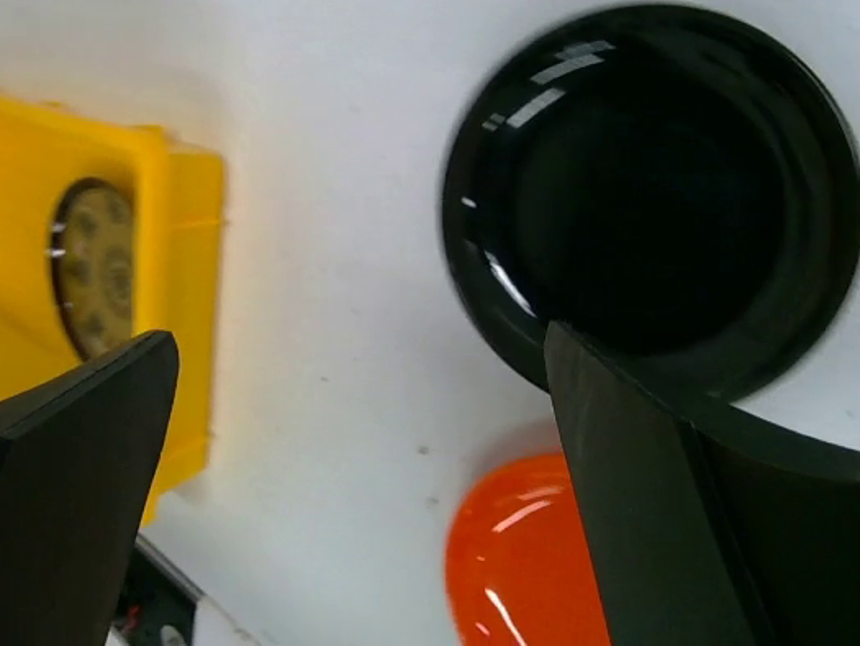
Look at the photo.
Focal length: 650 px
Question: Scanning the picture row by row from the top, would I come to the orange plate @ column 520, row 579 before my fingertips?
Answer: nope

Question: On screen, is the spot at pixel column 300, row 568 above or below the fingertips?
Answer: below

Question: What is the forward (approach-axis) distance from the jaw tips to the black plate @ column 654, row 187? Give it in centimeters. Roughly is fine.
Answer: about 9 cm

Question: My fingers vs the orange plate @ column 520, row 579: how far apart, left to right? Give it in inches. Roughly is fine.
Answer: right by 3 in

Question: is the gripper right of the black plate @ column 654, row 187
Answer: nope

